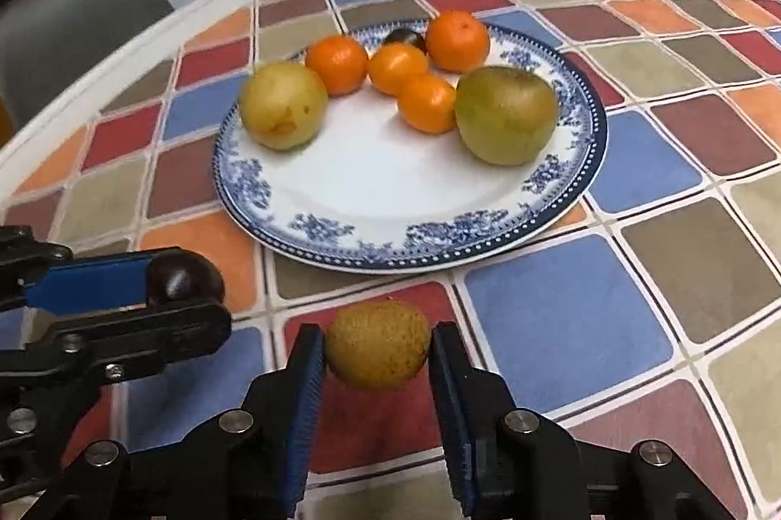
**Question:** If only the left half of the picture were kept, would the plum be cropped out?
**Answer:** No.

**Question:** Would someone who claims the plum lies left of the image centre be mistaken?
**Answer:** No.

